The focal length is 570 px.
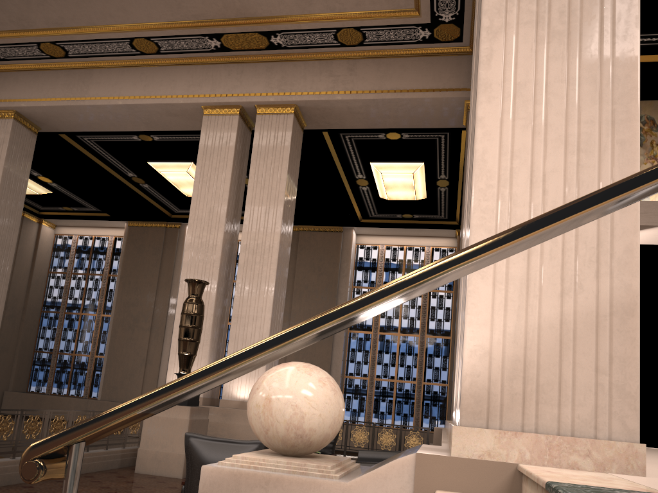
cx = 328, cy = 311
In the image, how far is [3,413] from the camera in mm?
17387

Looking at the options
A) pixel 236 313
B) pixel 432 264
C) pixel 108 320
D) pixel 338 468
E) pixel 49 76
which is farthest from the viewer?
pixel 108 320

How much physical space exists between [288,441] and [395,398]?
1363 centimetres

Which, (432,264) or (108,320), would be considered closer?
(432,264)

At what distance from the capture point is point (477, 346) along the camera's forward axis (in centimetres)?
243

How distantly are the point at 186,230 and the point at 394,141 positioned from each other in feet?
28.1

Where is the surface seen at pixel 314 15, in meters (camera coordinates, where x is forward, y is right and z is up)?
(9.10, -0.23, 4.77)

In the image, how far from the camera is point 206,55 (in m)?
10.3

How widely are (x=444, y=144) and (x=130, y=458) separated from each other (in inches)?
322

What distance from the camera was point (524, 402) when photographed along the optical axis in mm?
2357

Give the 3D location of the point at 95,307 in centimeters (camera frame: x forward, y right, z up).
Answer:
(1846, -762, 12)

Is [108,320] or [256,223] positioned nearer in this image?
[256,223]

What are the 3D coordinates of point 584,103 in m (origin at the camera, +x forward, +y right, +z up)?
(2.53, 1.14, 0.93)

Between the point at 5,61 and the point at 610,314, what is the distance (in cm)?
1261

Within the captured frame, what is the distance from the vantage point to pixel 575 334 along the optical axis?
236 cm

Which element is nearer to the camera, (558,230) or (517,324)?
(558,230)

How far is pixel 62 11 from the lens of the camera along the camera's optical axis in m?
9.61

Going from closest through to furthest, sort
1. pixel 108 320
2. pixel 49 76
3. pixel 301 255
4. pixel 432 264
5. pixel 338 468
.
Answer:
pixel 432 264, pixel 338 468, pixel 49 76, pixel 301 255, pixel 108 320

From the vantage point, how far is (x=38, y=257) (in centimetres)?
1858

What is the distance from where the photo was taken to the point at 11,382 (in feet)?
58.4

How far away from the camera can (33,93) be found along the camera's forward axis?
11.1m

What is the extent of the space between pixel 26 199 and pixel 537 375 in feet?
60.5

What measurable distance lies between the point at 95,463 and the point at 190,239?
421cm
